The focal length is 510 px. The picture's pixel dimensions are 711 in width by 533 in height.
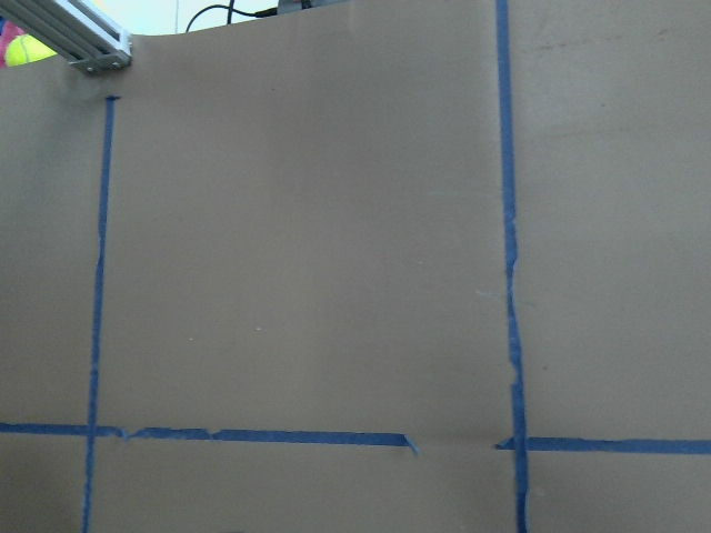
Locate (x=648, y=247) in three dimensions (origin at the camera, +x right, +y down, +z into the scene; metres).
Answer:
(0.223, -0.014, 0.394)

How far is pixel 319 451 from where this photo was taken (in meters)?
0.44

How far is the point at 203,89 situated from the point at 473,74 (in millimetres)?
264

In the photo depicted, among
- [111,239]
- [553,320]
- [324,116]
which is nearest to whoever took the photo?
[553,320]

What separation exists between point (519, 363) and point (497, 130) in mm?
195

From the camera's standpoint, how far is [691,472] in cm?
36.6

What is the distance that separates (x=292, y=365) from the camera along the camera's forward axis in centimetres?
45.2

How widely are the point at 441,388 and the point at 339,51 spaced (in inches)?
12.58

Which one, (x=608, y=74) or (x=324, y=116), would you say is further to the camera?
(x=324, y=116)

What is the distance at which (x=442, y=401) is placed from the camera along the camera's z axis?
416mm

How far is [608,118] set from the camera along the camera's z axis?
41.4 centimetres

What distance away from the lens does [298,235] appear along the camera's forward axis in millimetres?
468

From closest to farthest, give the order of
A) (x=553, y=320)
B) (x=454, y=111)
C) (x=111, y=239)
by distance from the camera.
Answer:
(x=553, y=320)
(x=454, y=111)
(x=111, y=239)

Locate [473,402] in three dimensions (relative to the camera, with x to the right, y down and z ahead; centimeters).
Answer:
(9.3, 11.0, 41.0)

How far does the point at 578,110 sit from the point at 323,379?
12.16 inches

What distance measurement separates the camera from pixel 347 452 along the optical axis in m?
0.43

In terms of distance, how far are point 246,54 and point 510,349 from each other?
0.37 metres

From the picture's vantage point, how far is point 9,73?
0.58 m

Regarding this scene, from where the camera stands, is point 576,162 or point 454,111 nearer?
point 576,162

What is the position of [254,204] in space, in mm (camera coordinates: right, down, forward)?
(-96, -56, 483)

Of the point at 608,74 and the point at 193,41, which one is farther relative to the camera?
the point at 193,41

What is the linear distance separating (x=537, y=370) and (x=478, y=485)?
0.331 feet

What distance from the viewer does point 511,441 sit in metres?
0.40
